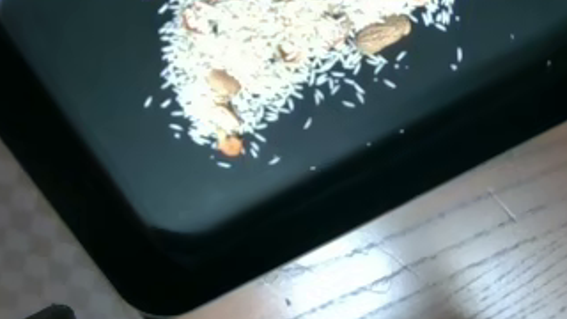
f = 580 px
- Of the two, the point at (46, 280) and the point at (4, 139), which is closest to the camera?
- Between the point at (4, 139) and the point at (46, 280), the nearer to the camera turns out to be the point at (4, 139).
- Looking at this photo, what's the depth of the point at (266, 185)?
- The point at (266, 185) sits 30.8 cm from the camera.
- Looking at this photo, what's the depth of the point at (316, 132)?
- From the lens, the point at (316, 132) is about 29.5 cm away.
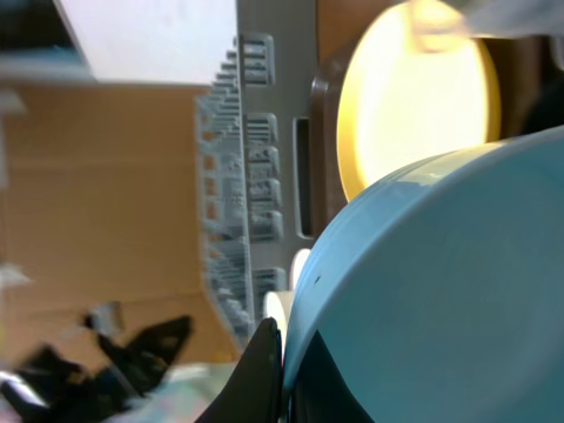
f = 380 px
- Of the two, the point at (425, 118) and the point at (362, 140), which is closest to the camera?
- Between the point at (362, 140) and the point at (425, 118), the nearer to the camera turns out to be the point at (425, 118).
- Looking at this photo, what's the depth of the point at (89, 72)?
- The point at (89, 72) sits 96.2 cm from the camera.
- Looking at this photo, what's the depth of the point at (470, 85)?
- From the lens, the point at (470, 85) is about 23.8 cm away.
